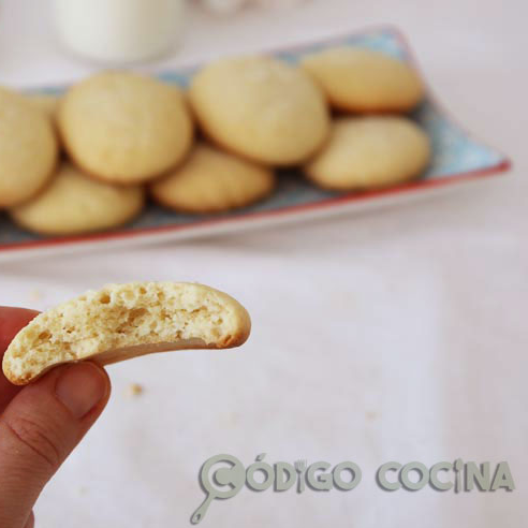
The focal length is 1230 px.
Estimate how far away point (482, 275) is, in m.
0.546
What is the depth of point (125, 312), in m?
0.396
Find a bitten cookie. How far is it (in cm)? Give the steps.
Position in the image: (127, 326)
Endpoints: (6, 350), (243, 307)
Apparent size = √((243 − 6)² + (350 − 307)²) = 241 px
Real size ≈ 7.7 cm
Depth = focal length × real size ÷ apparent size = 1230 × 7.7 ÷ 241 = 39.3 cm
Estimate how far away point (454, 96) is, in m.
0.653
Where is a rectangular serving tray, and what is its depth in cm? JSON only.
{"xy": [155, 220], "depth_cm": 56.0}
